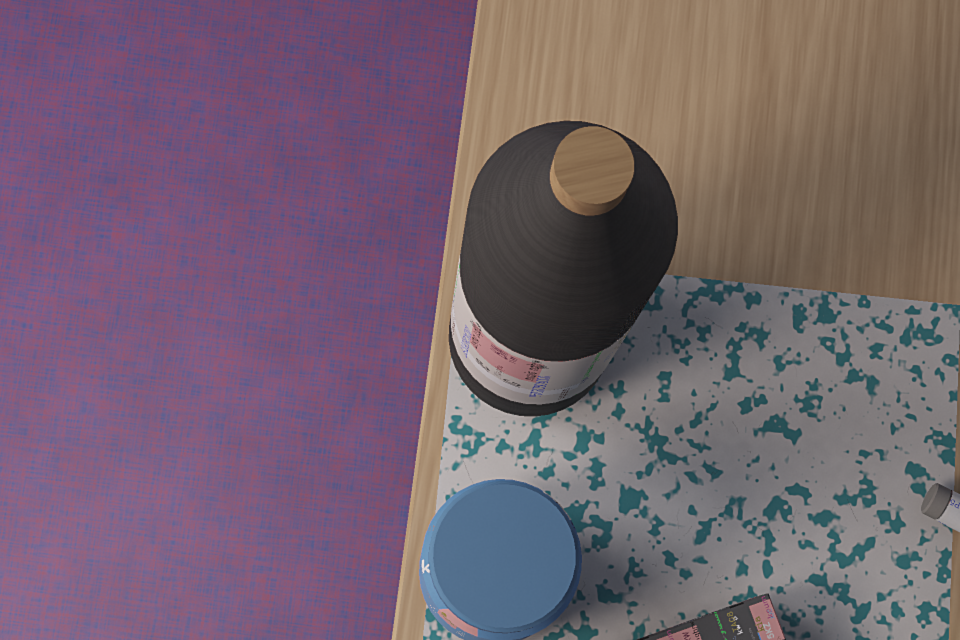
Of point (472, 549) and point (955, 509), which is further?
point (955, 509)

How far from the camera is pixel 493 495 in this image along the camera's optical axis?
83.2 centimetres

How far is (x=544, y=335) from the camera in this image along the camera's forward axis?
2.442ft

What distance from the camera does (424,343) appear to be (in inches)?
62.37

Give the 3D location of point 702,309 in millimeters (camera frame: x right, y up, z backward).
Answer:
(122, 6, -964)

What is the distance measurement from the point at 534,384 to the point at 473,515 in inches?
2.81

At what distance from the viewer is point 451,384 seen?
0.948 m

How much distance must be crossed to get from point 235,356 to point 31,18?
0.374 metres

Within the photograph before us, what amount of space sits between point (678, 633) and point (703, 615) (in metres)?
0.038

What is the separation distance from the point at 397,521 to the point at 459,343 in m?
0.686

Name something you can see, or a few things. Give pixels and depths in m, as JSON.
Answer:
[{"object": "bottle", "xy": [557, 263], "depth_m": 0.692}]

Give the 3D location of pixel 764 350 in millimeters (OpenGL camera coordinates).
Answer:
(155, -17, -960)

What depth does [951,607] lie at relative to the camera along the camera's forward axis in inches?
36.84

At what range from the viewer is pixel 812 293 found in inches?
38.13

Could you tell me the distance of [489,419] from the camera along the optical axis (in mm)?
945

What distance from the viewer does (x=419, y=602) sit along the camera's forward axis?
92.2 centimetres

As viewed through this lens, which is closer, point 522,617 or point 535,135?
point 535,135

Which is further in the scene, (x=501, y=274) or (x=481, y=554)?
(x=481, y=554)
